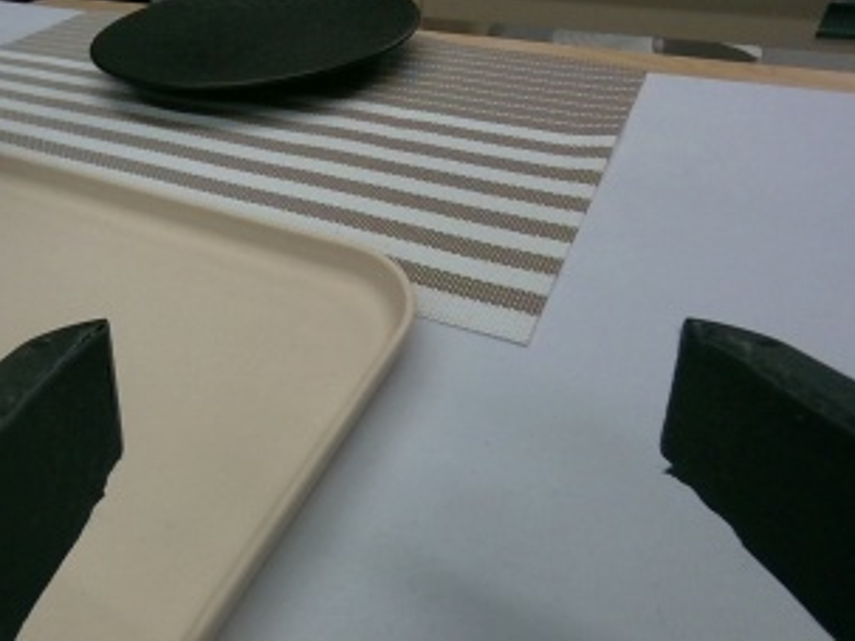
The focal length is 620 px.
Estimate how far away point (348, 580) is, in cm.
14.0
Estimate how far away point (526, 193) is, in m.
0.259
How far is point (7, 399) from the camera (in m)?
0.068
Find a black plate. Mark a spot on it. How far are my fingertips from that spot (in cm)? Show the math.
Where the fingertips would meet: at (386, 337), depth ~ 11.2 cm
Black plate: at (252, 35), depth ~ 41.3 cm
Ahead = object depth - fingertip depth = 41.3 - 11.2 = 30.1 cm
Right of the fingertips ~ -6.6 cm
Down from the fingertips ~ -18.6 cm
Distance = sqrt(ahead**2 + right**2 + down**2) = sqrt(30.1**2 + (-6.6)**2 + (-18.6)**2) = 36.0 cm
